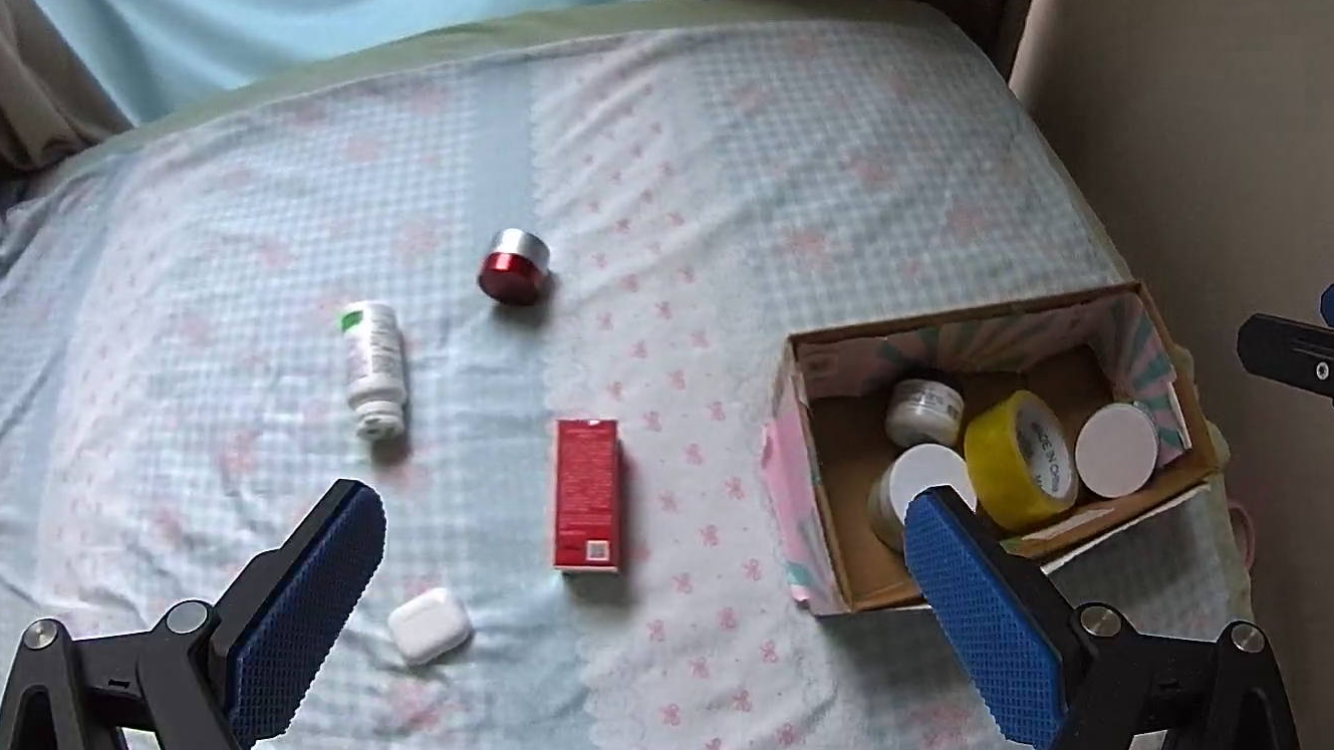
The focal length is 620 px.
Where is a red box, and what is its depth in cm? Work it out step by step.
Pixel: (585, 494)
Opposite edges: (553, 496), (622, 496)
Apparent size = 622 − 553 = 69 px
Actual size ≈ 4.7 cm
Distance from the camera = focal length × actual size / apparent size = 620 × 4.7 / 69 = 42.2 cm
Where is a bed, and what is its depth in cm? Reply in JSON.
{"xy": [749, 704], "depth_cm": 35.8}
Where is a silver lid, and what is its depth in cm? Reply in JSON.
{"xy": [521, 244], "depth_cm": 51.2}
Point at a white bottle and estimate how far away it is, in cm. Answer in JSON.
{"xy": [372, 368], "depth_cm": 46.3}
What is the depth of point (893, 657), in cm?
36.5
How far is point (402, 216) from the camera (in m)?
0.590
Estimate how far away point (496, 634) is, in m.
0.390
